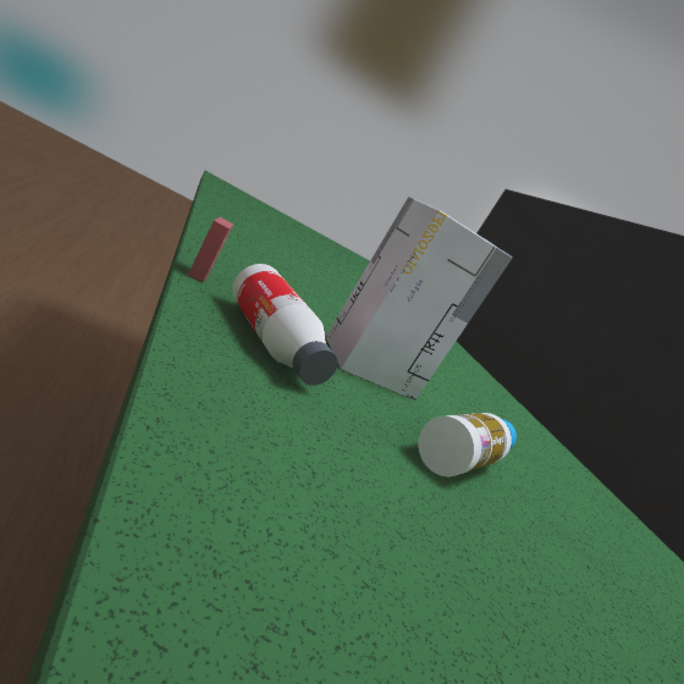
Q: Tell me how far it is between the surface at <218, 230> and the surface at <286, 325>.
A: ~13.5 centimeters
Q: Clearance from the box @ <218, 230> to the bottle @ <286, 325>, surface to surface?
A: ~3.2 centimeters
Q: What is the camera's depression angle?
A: ~15 deg
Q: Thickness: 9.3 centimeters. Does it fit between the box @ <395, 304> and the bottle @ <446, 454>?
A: no
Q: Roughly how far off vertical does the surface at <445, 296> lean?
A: ~0 deg
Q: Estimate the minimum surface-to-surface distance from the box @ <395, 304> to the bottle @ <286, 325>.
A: ~5.0 centimeters
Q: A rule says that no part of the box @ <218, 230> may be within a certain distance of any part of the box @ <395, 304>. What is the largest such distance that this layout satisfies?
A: ~13.2 centimeters
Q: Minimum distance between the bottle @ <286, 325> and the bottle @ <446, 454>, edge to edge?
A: ~7.8 centimeters
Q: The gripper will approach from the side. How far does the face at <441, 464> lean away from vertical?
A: ~0 deg
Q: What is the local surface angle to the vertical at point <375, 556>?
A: ~90 deg
